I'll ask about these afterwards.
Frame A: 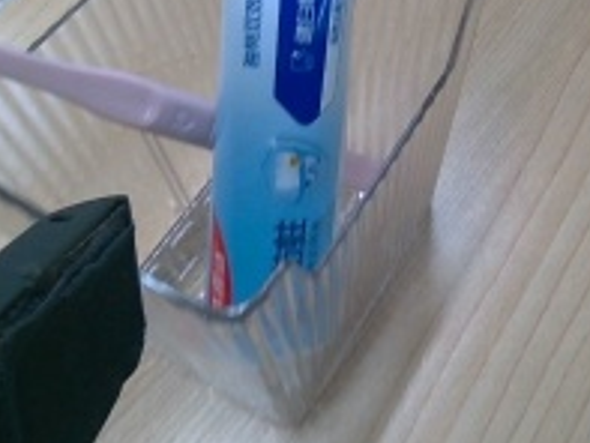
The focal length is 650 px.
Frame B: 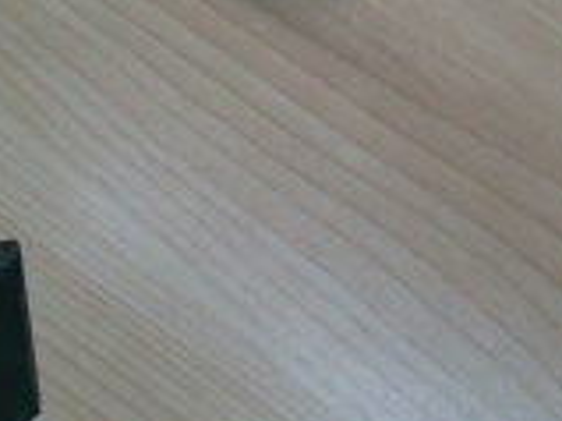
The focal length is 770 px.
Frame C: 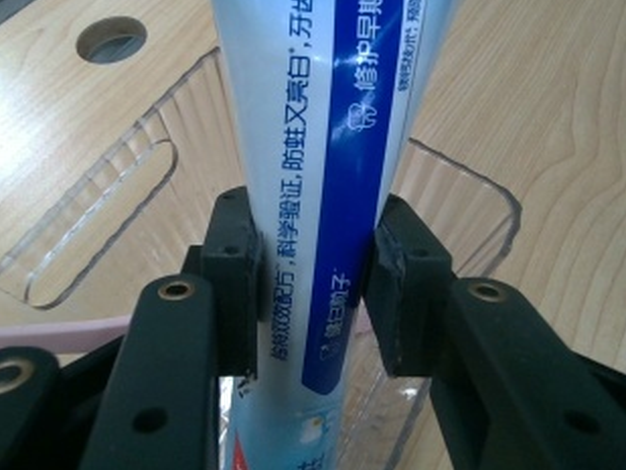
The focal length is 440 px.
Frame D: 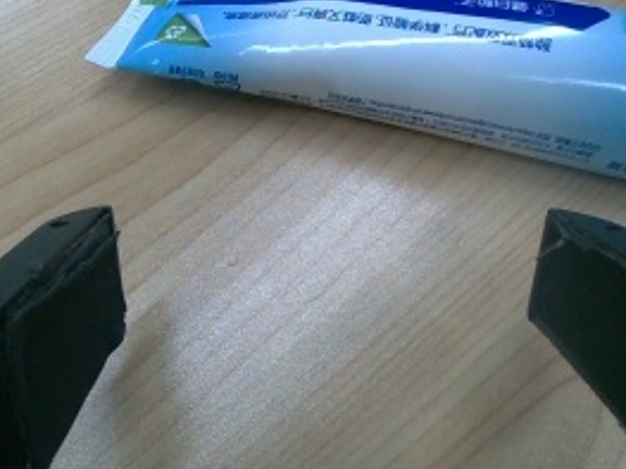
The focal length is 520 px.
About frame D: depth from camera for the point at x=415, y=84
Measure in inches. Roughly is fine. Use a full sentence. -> Seen from the camera, the point at x=415, y=84 lies at a depth of 5 inches.
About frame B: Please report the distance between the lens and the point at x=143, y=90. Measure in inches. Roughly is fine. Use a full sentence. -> The camera sees the point at x=143, y=90 at a depth of 9 inches.
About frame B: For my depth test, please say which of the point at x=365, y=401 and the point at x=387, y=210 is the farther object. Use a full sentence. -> Of the point at x=365, y=401 and the point at x=387, y=210, the camera is farther from the point at x=387, y=210.
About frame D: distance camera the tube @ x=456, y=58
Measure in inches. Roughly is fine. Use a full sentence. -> The camera sees the tube @ x=456, y=58 at a depth of 5 inches.
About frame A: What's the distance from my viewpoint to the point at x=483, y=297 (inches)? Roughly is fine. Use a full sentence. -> The point at x=483, y=297 sits 9 inches from the camera.
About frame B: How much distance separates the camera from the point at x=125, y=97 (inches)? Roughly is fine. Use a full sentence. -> The point at x=125, y=97 is at a depth of 9 inches.
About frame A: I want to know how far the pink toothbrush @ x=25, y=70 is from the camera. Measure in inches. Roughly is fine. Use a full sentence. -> The camera sees the pink toothbrush @ x=25, y=70 at a depth of 6 inches.
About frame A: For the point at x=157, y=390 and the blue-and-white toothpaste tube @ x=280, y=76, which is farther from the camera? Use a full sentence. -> Between the point at x=157, y=390 and the blue-and-white toothpaste tube @ x=280, y=76, the more distant from the lens is the point at x=157, y=390.
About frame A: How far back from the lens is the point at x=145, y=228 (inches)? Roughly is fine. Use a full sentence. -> The point at x=145, y=228 lies at roughly 9 inches from the camera.
